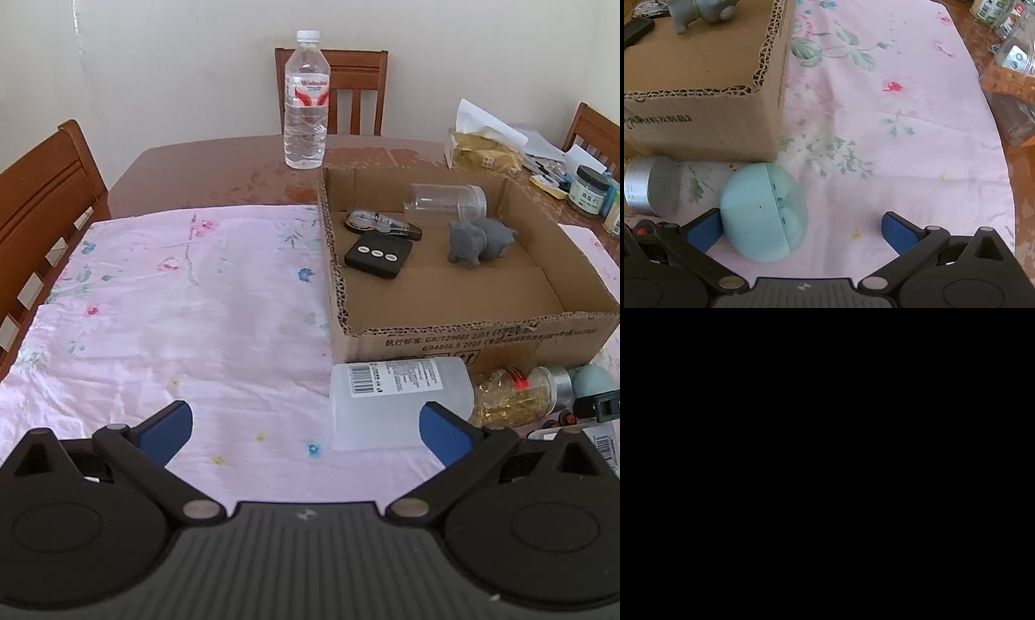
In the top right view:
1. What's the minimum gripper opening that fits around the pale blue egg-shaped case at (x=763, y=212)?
4.6 cm
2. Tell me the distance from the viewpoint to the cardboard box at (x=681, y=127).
11.1 cm
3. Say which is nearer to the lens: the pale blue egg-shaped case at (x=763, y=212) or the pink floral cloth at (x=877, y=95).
The pale blue egg-shaped case
